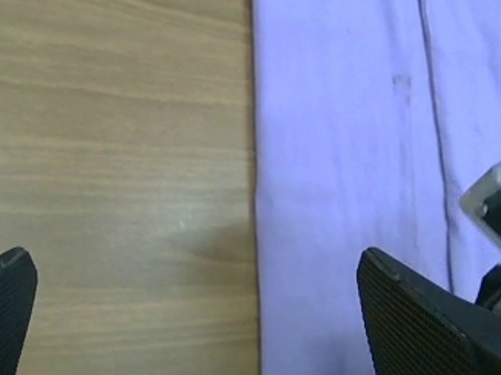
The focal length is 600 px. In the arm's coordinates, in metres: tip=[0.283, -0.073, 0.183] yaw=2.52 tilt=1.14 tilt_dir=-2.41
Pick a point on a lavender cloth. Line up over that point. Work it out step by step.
Lavender cloth: pixel (392, 88)
Where the gripper would land: (59, 289)
Offset right in the picture ≈ 0.216 m
Offset up in the picture ≈ 0.139 m
Picture right, in the arm's axes = (cos(yaw), sin(yaw)) = (cos(2.52), sin(2.52)) = (-0.813, 0.582)
Picture up, in the arm's axes = (-sin(yaw), cos(yaw)) = (-0.582, -0.813)
Move = offset right * picture right + offset up * picture up = 0.216 * (-0.813, 0.582) + 0.139 * (-0.582, -0.813) = (-0.257, 0.013) m
Target = tip + move = (0.283, -0.073) + (-0.257, 0.013) = (0.026, -0.060) m
Distance to move = sqrt((-0.257)^2 + 0.013^2) = 0.257 m
Lined up before the move (within 0.02 m)? 0.257 >= 0.02, so no
